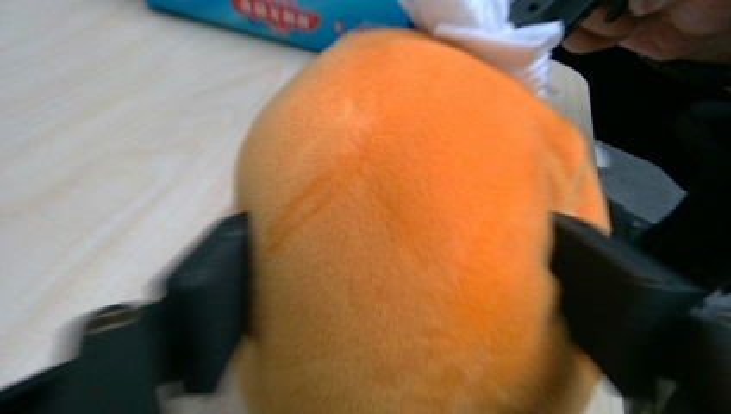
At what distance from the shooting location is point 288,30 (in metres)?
0.263

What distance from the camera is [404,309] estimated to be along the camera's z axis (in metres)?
0.069

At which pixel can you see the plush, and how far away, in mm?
[406,240], 71 mm

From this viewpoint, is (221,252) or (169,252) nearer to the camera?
(221,252)

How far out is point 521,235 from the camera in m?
0.077

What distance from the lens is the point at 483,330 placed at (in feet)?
0.229

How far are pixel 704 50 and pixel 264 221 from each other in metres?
0.250

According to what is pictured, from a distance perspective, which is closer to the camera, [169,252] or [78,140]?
[169,252]

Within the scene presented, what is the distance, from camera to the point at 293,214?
7.6cm

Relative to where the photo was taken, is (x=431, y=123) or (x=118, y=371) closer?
(x=118, y=371)

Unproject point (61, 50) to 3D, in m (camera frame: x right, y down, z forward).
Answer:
(-0.177, -0.091, 0.216)

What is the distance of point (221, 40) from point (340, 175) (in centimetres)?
23.7

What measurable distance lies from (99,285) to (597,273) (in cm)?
15.9

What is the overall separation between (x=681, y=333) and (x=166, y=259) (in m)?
0.160

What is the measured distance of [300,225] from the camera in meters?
0.075

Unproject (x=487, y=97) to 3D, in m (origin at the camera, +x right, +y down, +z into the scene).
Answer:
(0.031, -0.028, 0.095)

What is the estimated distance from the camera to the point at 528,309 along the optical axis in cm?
7.4

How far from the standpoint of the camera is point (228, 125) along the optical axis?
0.686 feet
